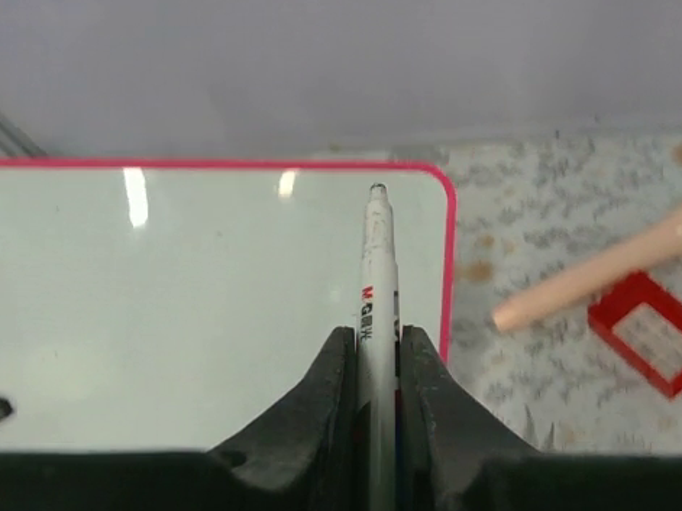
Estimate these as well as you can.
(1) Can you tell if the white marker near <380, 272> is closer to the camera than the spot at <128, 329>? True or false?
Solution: true
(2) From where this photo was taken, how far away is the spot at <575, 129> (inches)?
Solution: 27.8 in
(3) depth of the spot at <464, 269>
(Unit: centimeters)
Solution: 65.2 cm
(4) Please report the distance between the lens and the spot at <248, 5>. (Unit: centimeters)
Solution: 67.5 cm
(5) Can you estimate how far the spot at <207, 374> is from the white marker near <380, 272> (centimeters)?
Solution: 31.1 cm
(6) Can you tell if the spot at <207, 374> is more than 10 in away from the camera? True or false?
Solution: true
